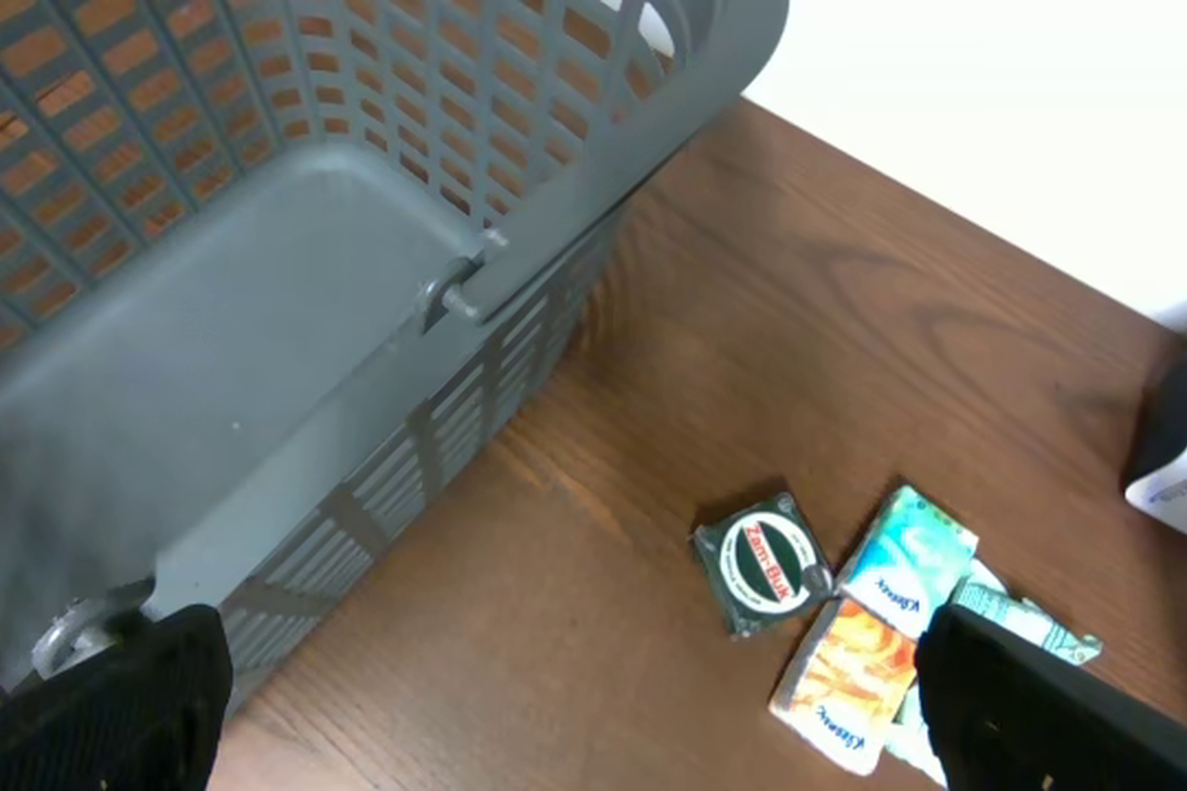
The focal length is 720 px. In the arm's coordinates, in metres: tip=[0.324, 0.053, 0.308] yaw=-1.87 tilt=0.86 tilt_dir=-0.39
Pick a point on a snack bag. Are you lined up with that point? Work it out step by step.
Snack bag: at (849, 677)
Going straight down, the gripper lands at: (498, 687)
Error right in the image ≈ 0.184 m
Error up in the image ≈ 0.007 m
Image right, in the arm's axes = (cos(yaw), sin(yaw)) = (cos(-1.87), sin(-1.87)) = (-0.295, -0.956)
Image up, in the arm's axes = (-sin(yaw), cos(yaw)) = (0.956, -0.295)
Move = error right × image right + error up × image up = 0.184 × (-0.295, -0.956) + 0.007 × (0.956, -0.295) = (-0.048, -0.178) m
New position = tip + move = (0.324, 0.053) + (-0.048, -0.178) = (0.276, -0.125) m
Length of the move = √((-0.048)² + (-0.178)²) = 0.184 m
Lined up (within 0.02 m)? 0.184 ≥ 0.02, so no
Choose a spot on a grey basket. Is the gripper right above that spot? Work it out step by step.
Grey basket: at (238, 209)
Going straight down, the gripper lands at: (498, 687)
Error right in the image ≈ -0.178 m
Error up in the image ≈ 0.277 m
Image right, in the arm's axes = (cos(yaw), sin(yaw)) = (cos(-1.87), sin(-1.87)) = (-0.295, -0.956)
Image up, in the arm's axes = (-sin(yaw), cos(yaw)) = (0.956, -0.295)
Move = error right × image right + error up × image up = -0.178 × (-0.295, -0.956) + 0.277 × (0.956, -0.295) = (0.317, 0.088) m
New position = tip + move = (0.324, 0.053) + (0.317, 0.088) = (0.641, 0.141) m
Length of the move = √(0.317² + 0.088²) = 0.329 m
Lined up (within 0.02 m)? 0.329 ≥ 0.02, so no
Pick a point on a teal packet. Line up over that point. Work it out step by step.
Teal packet: at (906, 567)
Going straight down, the gripper lands at: (498, 687)
Error right in the image ≈ 0.224 m
Error up in the image ≈ 0.064 m
Image right, in the arm's axes = (cos(yaw), sin(yaw)) = (cos(-1.87), sin(-1.87)) = (-0.295, -0.956)
Image up, in the arm's axes = (-sin(yaw), cos(yaw)) = (0.956, -0.295)
Move = error right × image right + error up × image up = 0.224 × (-0.295, -0.956) + 0.064 × (0.956, -0.295) = (-0.005, -0.233) m
New position = tip + move = (0.324, 0.053) + (-0.005, -0.233) = (0.319, -0.180) m
Length of the move = √((-0.005)² + (-0.233)²) = 0.233 m
Lined up before the move (within 0.02 m)? 0.233 ≥ 0.02, so no
